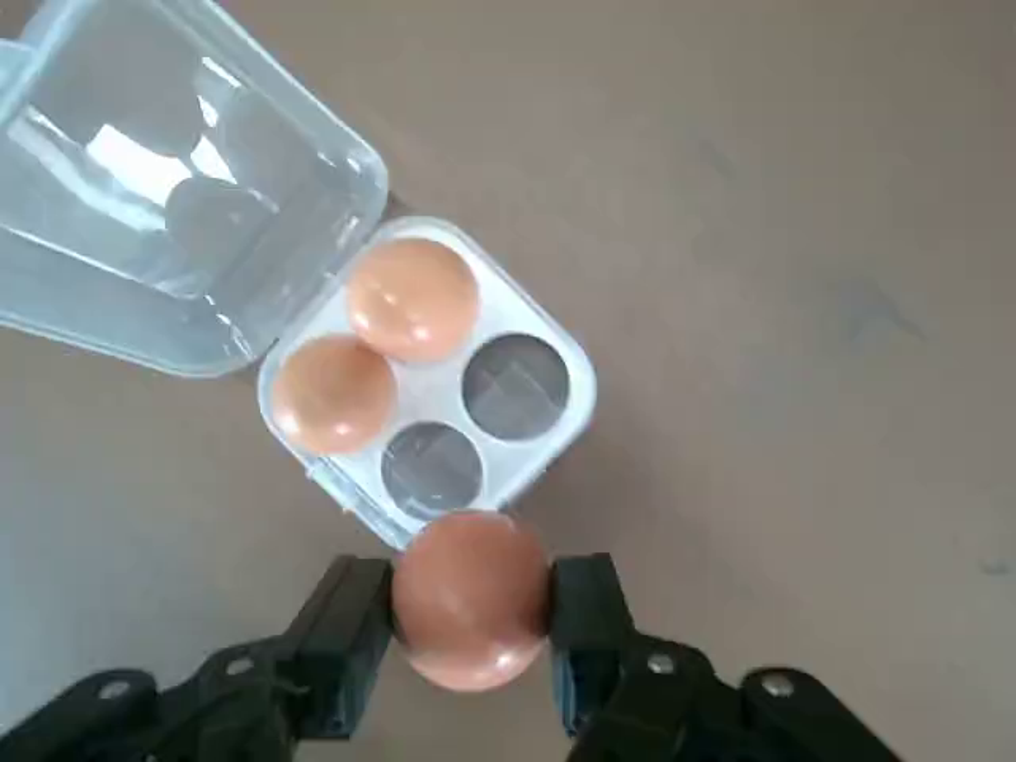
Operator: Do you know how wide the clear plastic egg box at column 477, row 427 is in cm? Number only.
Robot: 10
